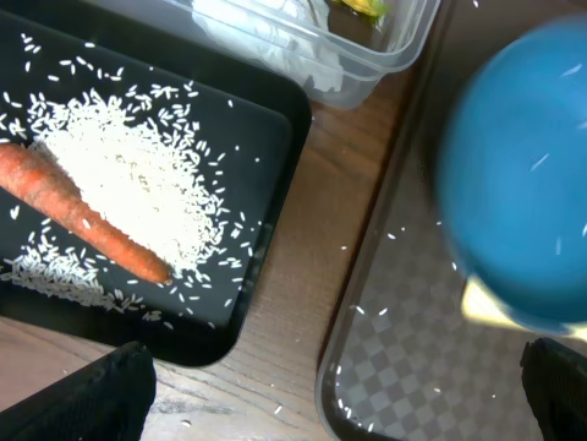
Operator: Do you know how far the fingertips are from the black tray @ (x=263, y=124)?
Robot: About 0.223 metres from the black tray @ (x=263, y=124).
